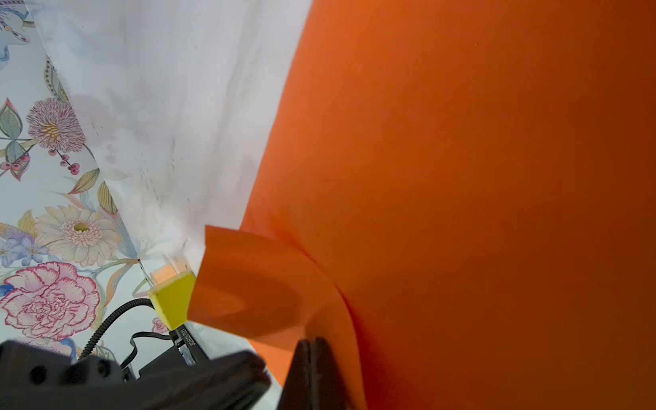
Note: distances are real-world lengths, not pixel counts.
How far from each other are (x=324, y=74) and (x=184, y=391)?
83 mm

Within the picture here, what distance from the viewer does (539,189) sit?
0.037m

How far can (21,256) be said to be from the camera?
0.438 metres

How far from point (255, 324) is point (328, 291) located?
45mm

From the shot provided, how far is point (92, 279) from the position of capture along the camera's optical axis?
517 mm

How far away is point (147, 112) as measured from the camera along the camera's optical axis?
139 mm

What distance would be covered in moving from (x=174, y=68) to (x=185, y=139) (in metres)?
0.028

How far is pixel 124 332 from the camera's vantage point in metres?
0.569

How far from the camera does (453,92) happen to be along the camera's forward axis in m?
0.040

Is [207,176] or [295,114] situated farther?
[207,176]

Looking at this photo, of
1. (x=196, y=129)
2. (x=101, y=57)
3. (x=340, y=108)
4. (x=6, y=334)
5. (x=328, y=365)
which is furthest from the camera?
(x=6, y=334)

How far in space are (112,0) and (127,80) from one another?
0.038 m

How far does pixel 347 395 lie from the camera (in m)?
0.074

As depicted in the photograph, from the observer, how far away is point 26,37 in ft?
1.334

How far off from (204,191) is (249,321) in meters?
0.059

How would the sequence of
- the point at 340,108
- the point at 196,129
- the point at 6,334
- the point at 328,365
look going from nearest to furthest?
the point at 340,108 < the point at 328,365 < the point at 196,129 < the point at 6,334

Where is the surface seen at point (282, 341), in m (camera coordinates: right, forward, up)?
(-0.018, 0.104, -0.050)

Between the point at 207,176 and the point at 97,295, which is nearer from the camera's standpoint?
the point at 207,176

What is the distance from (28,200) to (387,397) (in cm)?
65.7

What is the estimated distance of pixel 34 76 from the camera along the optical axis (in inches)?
16.54

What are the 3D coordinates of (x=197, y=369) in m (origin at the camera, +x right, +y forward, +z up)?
(-0.038, 0.075, -0.044)

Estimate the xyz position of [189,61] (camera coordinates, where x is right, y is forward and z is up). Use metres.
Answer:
(-0.047, 0.087, 0.046)

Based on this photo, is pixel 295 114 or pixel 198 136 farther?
pixel 198 136
